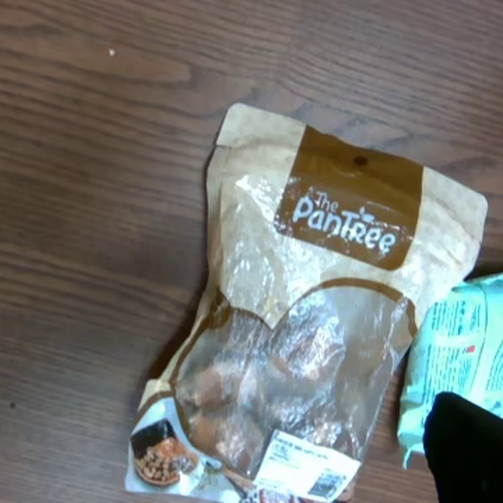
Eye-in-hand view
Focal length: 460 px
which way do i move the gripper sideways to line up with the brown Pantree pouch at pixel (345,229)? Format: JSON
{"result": "right"}
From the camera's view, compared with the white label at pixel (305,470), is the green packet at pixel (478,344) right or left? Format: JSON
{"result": "right"}
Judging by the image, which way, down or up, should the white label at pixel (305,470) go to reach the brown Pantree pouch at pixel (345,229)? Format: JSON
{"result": "up"}
